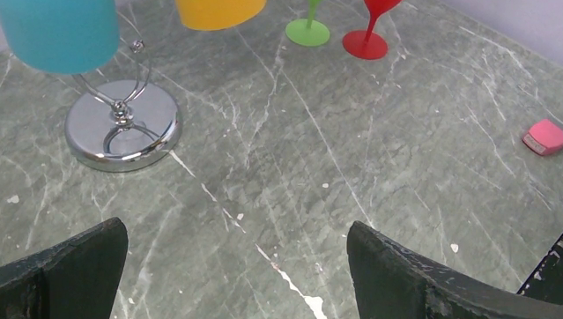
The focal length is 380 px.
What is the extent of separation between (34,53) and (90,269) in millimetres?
224

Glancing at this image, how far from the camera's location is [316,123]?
0.53 m

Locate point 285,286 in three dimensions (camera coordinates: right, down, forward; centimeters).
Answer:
(0.4, 13.1, 38.5)

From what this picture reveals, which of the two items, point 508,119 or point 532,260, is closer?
point 532,260

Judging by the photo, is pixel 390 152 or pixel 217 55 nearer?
pixel 390 152

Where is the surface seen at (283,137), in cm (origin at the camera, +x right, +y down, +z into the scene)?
(0.1, -2.9, 50.7)

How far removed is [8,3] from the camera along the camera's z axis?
0.779 feet

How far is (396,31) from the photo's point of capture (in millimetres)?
684

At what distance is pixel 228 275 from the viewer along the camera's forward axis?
0.38m

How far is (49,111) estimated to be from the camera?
49.0cm

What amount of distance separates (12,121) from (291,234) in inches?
15.36

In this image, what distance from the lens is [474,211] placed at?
0.47m

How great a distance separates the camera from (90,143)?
0.44 meters

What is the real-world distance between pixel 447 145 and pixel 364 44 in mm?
223

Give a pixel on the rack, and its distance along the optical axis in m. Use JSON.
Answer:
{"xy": [151, 126], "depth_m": 0.468}

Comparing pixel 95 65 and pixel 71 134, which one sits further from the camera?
pixel 71 134

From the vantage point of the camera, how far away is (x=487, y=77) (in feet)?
2.07

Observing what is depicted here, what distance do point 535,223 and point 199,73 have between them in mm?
479
